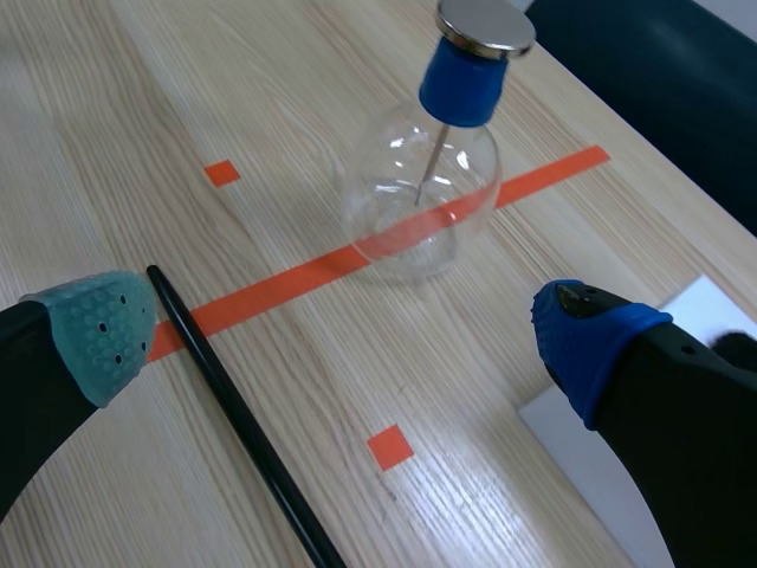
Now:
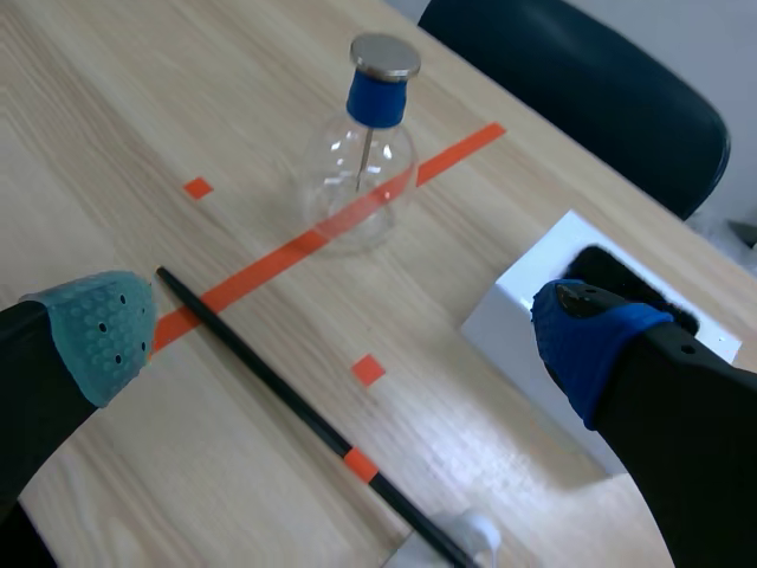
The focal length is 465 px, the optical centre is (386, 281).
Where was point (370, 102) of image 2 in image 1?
[453, 86]
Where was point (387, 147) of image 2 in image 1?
[463, 154]
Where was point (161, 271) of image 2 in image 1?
[152, 271]
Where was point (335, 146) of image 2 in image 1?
[395, 143]
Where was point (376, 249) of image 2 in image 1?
[428, 282]
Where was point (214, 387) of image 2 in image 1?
[183, 437]
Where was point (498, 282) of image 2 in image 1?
hidden
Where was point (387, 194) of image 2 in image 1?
[453, 215]
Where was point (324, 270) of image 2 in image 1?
[357, 300]
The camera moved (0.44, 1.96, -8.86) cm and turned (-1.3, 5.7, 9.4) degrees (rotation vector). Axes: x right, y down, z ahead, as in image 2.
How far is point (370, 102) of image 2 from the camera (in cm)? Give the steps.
Same point in image 1: (453, 86)
Lens distortion: small
With the camera's turn undone = (453, 86) rotated by (1.3, -5.7, -9.4) degrees = (373, 70)
Parallax in y = 70 - 102 = -32 px
Pixels from centre = 70 - 281 = -211 px
Depth = (focal length * move down - pixels from centre * move ahead) / parallax = (465 * 1.96 - (-211) * (-8.86)) / (-32) = (911.4 - 1869.46) / (-32) = -958.06 / (-32) = 29.9 cm
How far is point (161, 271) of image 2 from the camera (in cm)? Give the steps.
Same point in image 1: (152, 271)
Lens distortion: small
With the camera's turn undone = (152, 271) rotated by (1.3, -5.7, -9.4) degrees = (92, 304)
Parallax in x = 92 - 161 = -69 px
Pixels from centre = 92 - 386 = -294 px
Depth = (focal length * move right - pixels from centre * move ahead) / parallax = (465 * 0.44 - (-294) * (-8.86)) / (-69) = (204.6 - 2604.84) / (-69) = -2400.24 / (-69) = 34.8 cm
